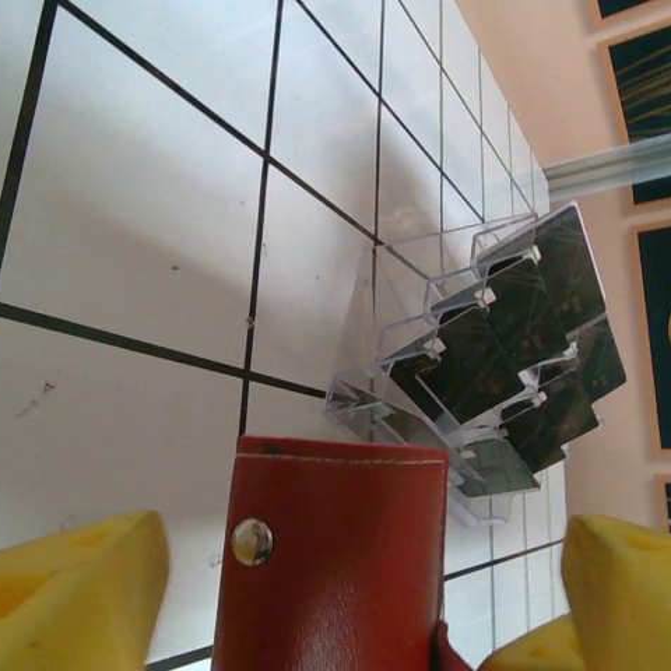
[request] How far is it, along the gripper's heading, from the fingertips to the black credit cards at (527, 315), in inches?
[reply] about 7.6 inches
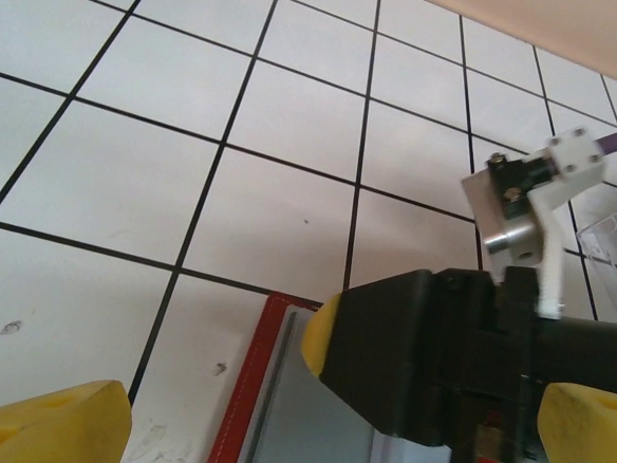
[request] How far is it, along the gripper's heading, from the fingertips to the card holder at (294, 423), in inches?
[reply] about 3.1 inches
